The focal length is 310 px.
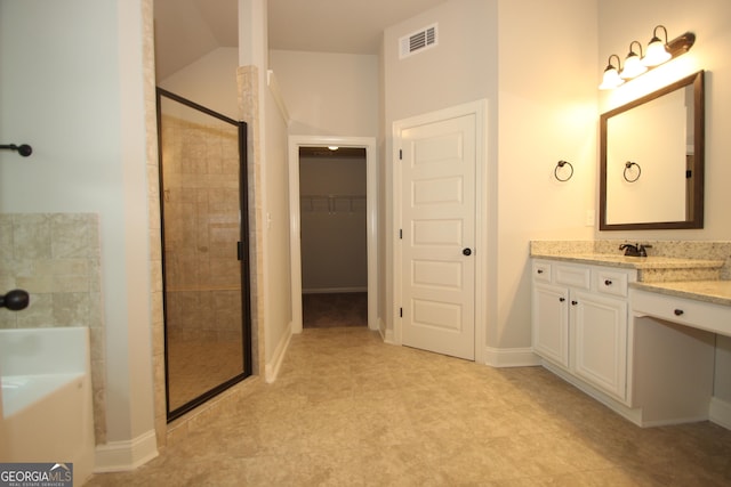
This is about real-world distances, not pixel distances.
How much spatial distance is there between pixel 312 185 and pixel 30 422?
508 centimetres

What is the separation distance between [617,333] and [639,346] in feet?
0.36

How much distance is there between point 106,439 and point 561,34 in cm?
396

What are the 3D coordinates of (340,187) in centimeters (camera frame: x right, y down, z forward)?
(-47, -108, 598)

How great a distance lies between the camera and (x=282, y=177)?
3080 mm

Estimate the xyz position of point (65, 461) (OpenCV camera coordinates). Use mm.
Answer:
(-1248, 908, 1296)

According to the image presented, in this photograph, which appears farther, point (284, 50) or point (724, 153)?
point (284, 50)

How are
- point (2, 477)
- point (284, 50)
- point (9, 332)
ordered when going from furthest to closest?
point (284, 50), point (9, 332), point (2, 477)

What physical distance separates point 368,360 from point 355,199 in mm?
3819

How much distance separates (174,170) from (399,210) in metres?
1.93

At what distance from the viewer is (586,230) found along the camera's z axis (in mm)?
2578

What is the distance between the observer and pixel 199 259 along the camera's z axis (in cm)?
267

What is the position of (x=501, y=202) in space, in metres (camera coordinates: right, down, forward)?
(1.10, -0.33, 2.52)

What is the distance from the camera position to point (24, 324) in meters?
1.40

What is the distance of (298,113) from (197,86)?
109 cm

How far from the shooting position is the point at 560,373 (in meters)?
2.38

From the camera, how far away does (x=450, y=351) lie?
9.11ft

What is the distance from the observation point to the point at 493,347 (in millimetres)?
2580

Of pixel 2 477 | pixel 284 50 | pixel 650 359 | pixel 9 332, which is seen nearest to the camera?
pixel 2 477

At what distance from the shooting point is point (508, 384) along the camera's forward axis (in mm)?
2256

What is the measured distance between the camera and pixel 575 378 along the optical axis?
2.21m

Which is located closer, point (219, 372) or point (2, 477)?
point (2, 477)

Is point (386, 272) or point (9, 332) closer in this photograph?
point (9, 332)
